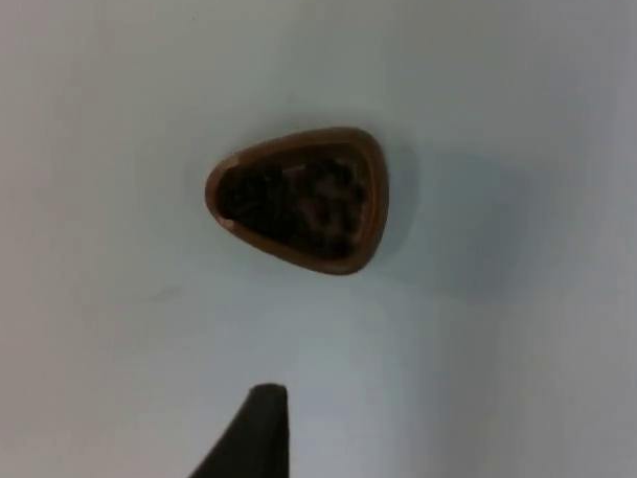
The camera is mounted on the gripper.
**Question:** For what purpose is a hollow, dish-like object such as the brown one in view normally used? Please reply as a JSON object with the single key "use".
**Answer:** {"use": "holding small items or food"}

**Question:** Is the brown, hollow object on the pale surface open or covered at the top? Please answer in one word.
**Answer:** Open

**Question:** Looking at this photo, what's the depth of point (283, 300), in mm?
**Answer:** About 348 millimeters from the camera.

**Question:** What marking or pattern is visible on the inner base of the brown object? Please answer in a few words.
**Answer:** Dark, blotchy spots

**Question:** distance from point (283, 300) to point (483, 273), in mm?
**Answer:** It's about 109 millimeters.

